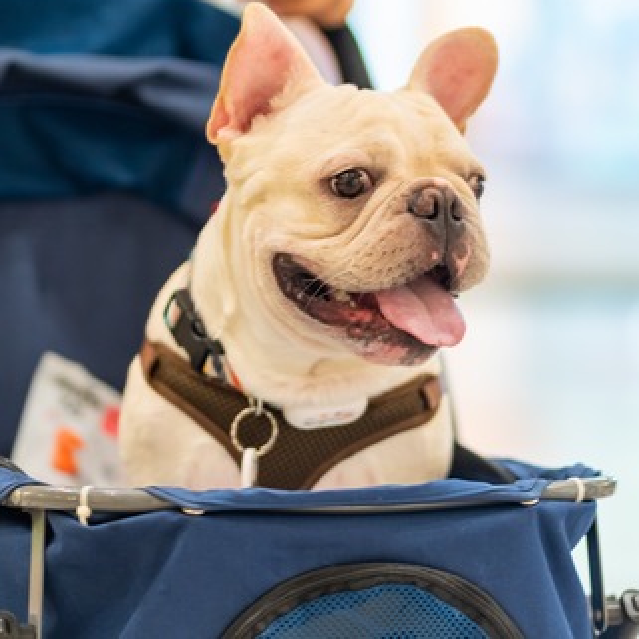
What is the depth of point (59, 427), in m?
2.398
